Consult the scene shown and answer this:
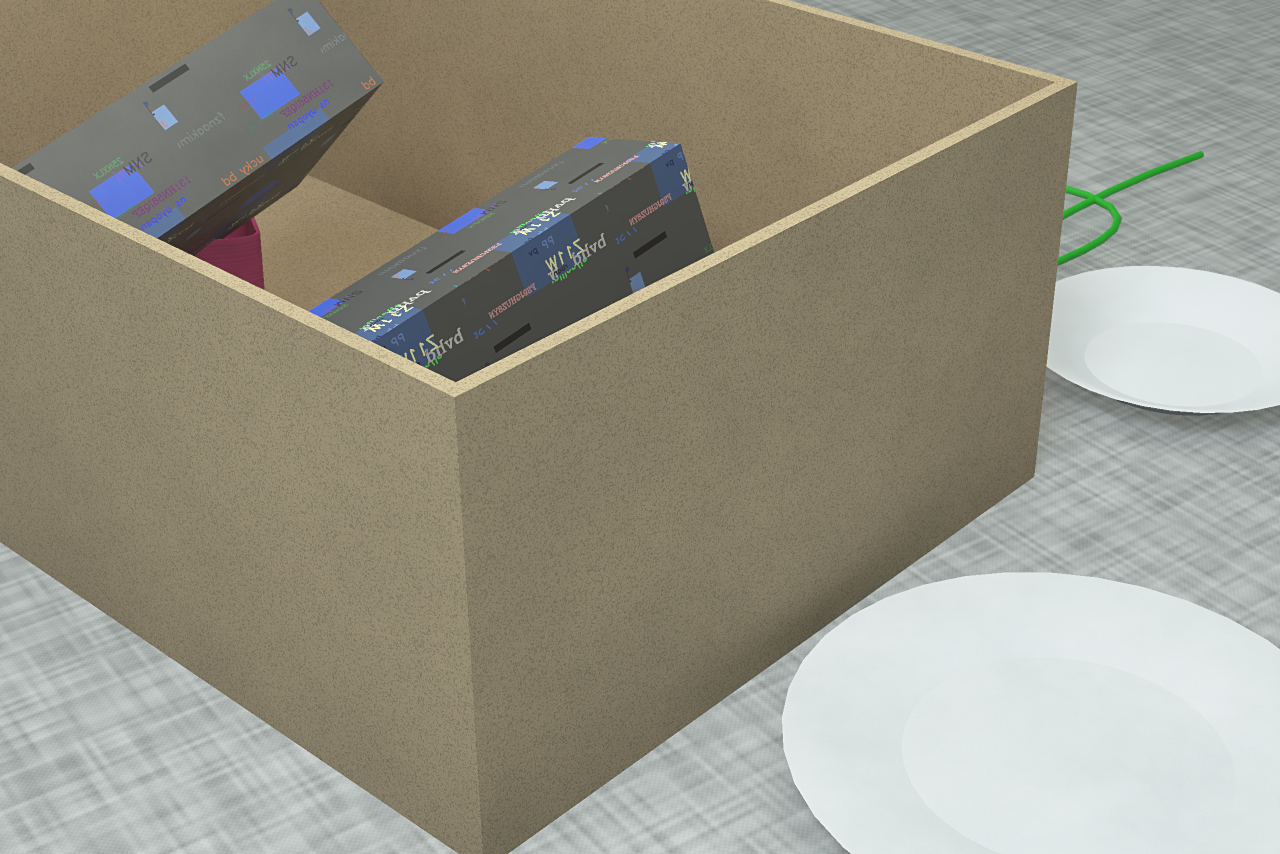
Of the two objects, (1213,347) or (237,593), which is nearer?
(237,593)

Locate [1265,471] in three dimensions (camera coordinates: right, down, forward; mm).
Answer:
(330, 24, 1069)

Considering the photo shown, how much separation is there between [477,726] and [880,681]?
0.210 metres

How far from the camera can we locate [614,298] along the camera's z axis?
3.185 feet

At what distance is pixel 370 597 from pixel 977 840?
0.867 ft

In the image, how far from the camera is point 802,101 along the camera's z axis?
1066mm

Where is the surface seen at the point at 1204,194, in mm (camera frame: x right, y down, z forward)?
(383, -158, 1372)

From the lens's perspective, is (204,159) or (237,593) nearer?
(237,593)

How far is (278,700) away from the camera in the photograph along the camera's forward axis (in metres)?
0.879

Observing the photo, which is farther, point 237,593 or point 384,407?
point 237,593

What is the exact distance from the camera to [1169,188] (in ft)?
4.531

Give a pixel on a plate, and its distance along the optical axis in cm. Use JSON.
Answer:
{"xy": [1168, 339], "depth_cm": 118.7}

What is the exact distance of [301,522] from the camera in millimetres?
806

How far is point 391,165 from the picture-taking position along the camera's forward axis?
133.3 centimetres

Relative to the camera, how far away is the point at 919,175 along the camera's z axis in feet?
2.879

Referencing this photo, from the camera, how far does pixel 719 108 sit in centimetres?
110.9

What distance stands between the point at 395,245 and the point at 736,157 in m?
0.286

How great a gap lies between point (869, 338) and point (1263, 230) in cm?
53.5
